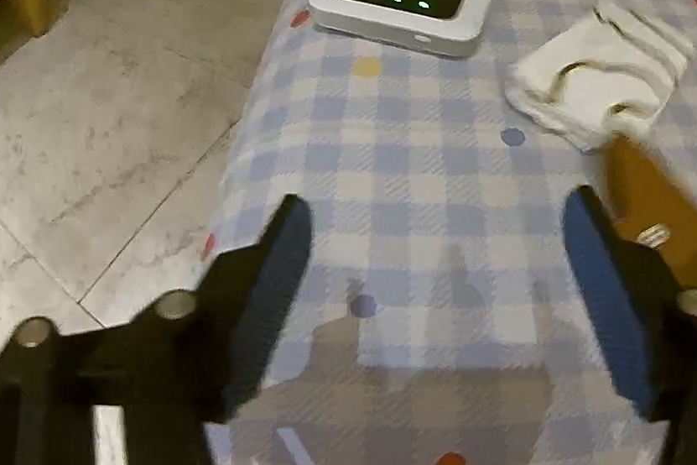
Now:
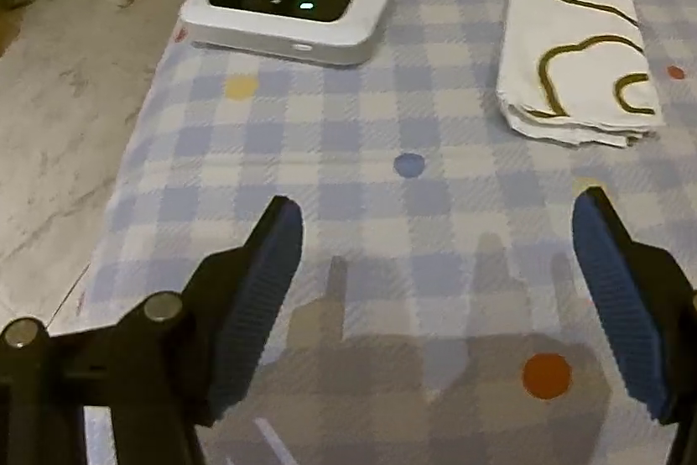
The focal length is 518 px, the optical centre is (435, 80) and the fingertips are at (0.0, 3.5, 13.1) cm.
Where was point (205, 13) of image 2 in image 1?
[334, 3]
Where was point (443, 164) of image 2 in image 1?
[539, 139]
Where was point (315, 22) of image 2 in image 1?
[433, 18]
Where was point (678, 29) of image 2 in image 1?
out of view
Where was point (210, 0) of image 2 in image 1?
out of view
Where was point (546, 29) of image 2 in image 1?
[609, 42]
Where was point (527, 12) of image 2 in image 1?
[595, 26]
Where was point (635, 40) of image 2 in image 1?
[680, 56]
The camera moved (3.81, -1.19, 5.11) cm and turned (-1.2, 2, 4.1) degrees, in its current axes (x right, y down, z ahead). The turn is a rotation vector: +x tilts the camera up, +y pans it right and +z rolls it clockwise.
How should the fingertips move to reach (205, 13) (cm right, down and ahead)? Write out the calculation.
Same point in image 1: (334, 3)
Lens distortion: too large to triangulate
Estimated depth ≈ 22.0 cm
Right of the camera ≈ -10.5 cm
Down from the camera ≈ -3.0 cm
From the fingertips = (right, down, depth) - fingertips = (-10.5, -3.0, 22.0) - (0.0, 3.5, 13.1) = (-10.5, -6.5, 8.9) cm
Between the fingers? no
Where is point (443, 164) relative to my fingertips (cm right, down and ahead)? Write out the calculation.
Same point in image 1: (539, 139)
Lens distortion: small
Corrected for the turn = (539, 139) rotated by (1.2, -2, -4.1) degrees = (524, 121)
Parallax in x = 524 - 443 = 81 px
Pixels from centre = 524 - 435 = 89 px
Depth = (focal length · move right - pixels from centre · move ahead) / parallax = (518 · 3.81 - 89 · 5.11) / 81 = (1973.58 - 454.79) / 81 = 1518.79 / 81 = 18.8 cm
Right of the camera = (x - centre x) · depth / focal length = (443 - 435) · 18.8 / 518 = 0.3 cm
Down from the camera = (y - centre y) · depth / focal length = (164 - 80) · 18.8 / 518 = 3.0 cm
From the fingertips = (right, down, depth) - fingertips = (0.3, 3.0, 18.8) - (0.0, 3.5, 13.1) = (0.3, -0.5, 5.7) cm
Between the fingers? no
